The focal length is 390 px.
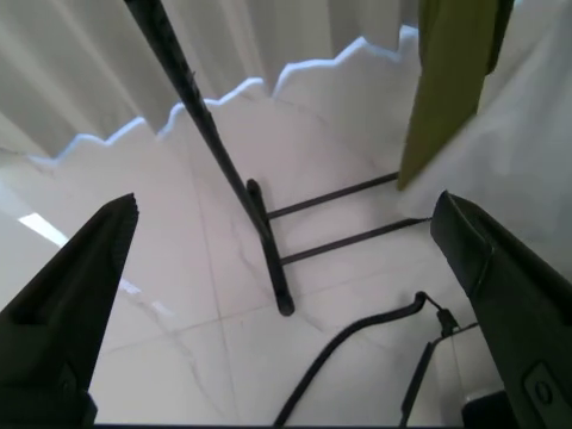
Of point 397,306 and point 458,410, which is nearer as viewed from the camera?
point 458,410

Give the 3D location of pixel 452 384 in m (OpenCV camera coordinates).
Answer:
(0.270, 0.278, 0.651)

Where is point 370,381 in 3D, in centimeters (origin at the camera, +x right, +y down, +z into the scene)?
(19.0, 38.3, 89.7)

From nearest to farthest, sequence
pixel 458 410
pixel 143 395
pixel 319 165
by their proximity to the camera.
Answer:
pixel 458 410
pixel 143 395
pixel 319 165

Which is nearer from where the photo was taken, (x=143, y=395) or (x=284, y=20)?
(x=143, y=395)

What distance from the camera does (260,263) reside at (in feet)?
3.472

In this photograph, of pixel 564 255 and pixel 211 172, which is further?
pixel 211 172

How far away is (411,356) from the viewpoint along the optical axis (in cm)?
90.7

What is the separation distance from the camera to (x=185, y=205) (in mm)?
1178

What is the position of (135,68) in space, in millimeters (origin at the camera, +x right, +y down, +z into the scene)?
(-462, -448, 1148)

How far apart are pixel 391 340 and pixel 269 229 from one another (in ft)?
1.366

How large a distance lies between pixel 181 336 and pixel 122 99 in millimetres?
798

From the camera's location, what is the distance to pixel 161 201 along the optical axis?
3.919 feet

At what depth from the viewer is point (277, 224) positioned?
1102 mm

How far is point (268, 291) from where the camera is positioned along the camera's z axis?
1022 mm

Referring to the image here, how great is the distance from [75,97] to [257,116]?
0.588 meters

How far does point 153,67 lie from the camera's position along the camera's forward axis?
1.189m

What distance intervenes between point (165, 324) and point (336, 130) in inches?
30.04

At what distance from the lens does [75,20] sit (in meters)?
0.963

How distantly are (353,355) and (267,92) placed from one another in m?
0.875

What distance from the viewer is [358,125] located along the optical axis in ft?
3.983

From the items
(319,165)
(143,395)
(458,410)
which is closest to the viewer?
(458,410)

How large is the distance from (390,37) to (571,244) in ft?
2.611
